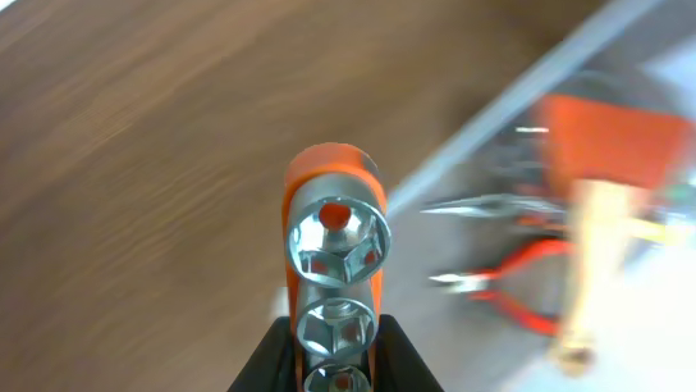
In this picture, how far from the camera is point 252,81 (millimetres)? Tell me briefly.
Looking through the camera, point 252,81 is about 337 mm away.
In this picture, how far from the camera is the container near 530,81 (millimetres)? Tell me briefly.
Looking through the camera, the container near 530,81 is about 334 mm away.
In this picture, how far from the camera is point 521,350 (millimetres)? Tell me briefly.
Looking through the camera, point 521,350 is about 325 mm away.
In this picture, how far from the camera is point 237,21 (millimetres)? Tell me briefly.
Looking through the camera, point 237,21 is about 339 mm away.
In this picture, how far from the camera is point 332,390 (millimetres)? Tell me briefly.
Looking through the camera, point 332,390 is about 77 mm away.
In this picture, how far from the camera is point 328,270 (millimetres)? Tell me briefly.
Looking through the camera, point 328,270 is about 70 mm away.
